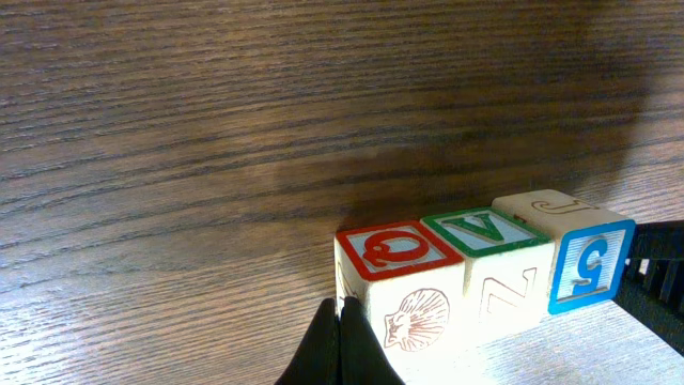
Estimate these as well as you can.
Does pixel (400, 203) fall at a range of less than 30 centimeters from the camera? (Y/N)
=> Y
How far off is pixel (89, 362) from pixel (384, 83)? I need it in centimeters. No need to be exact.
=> ~12 centimeters
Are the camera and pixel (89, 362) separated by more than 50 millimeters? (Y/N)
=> Y
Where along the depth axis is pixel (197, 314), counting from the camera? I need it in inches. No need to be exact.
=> ~4 inches
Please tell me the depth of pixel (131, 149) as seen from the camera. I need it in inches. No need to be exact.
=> ~3 inches
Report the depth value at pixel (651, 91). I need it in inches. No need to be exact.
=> ~5 inches
